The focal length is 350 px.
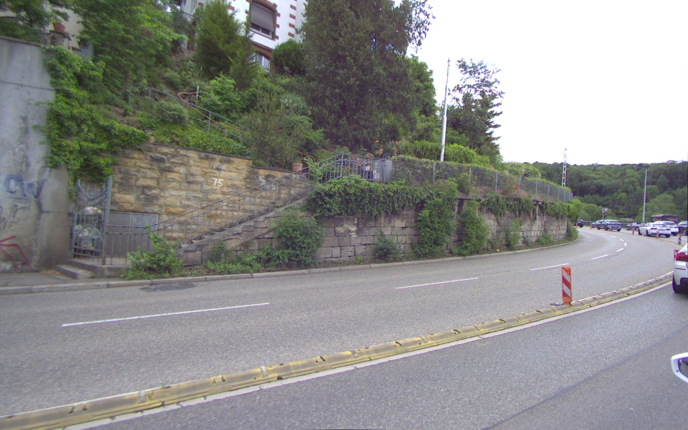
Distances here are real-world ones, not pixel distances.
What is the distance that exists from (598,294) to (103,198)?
1099cm

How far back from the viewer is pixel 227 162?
11.7m

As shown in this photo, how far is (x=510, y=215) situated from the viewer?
730 inches

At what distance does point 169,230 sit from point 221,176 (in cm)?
231

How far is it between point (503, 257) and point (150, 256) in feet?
41.1

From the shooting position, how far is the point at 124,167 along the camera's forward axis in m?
10.3

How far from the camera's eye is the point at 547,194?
2304 cm

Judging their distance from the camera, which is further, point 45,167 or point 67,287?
point 45,167

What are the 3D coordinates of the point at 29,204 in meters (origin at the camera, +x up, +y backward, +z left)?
(0.30, -8.42, 7.56)

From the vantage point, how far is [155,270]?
8.62 meters

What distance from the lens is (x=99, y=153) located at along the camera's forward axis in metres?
10.1

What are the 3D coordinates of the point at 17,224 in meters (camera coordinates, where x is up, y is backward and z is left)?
(-0.15, -8.34, 7.79)

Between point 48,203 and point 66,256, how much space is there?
4.41 ft

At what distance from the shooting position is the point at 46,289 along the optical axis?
7364mm

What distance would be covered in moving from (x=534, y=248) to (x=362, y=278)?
44.4 ft

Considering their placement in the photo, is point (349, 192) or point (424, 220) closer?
point (349, 192)

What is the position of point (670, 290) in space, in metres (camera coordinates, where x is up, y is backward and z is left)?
(-1.49, -7.49, -6.88)

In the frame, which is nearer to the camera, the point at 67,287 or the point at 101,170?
the point at 67,287

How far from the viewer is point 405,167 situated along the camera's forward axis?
42.7ft

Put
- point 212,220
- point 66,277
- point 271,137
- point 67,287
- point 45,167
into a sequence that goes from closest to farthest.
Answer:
point 67,287 → point 66,277 → point 45,167 → point 212,220 → point 271,137

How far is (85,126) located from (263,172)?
5082 millimetres

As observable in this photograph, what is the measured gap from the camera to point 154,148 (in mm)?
10699

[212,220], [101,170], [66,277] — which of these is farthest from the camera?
[212,220]
